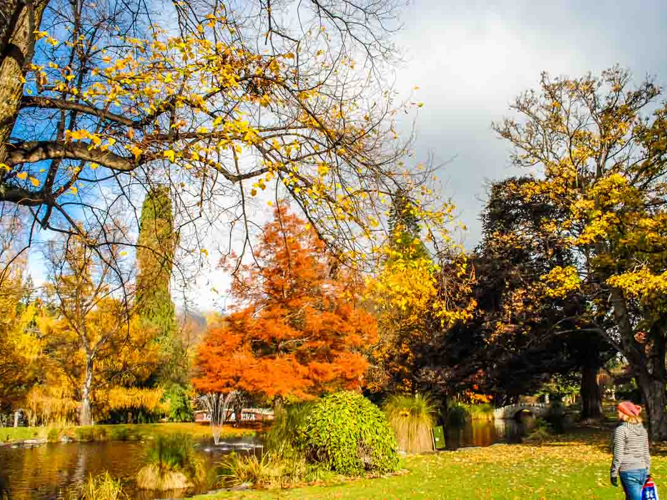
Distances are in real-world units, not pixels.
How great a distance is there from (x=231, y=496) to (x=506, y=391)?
16.8 meters

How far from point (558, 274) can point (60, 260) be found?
14.1 meters

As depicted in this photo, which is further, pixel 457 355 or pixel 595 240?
pixel 457 355

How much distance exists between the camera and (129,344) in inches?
274

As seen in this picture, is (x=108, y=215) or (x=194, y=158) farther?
(x=108, y=215)

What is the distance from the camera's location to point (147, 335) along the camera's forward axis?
90.0 ft

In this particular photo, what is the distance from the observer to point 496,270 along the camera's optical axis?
21679mm

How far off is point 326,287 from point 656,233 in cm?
1088

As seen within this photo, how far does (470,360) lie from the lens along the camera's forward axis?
21.4 m

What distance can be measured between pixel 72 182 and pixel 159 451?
24.4ft

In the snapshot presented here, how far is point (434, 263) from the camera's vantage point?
605 cm

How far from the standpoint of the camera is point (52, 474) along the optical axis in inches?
489

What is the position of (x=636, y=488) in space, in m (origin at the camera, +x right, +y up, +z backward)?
(3.40, -2.68, -5.77)

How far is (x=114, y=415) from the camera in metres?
27.9

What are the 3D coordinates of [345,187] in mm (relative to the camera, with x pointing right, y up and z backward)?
(126, 678, -5495)

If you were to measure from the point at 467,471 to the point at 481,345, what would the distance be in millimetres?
12394

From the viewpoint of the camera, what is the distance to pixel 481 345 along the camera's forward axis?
73.3 ft

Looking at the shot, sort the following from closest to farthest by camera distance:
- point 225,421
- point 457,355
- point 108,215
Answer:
point 108,215 < point 457,355 < point 225,421

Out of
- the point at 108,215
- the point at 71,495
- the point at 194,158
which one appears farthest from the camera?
the point at 71,495

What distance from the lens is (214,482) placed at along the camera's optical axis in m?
10.6

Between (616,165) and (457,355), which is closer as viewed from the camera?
(616,165)

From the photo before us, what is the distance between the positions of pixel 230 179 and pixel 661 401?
16.4 metres

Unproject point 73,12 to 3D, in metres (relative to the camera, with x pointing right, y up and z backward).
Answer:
(-2.92, 2.67, -5.69)
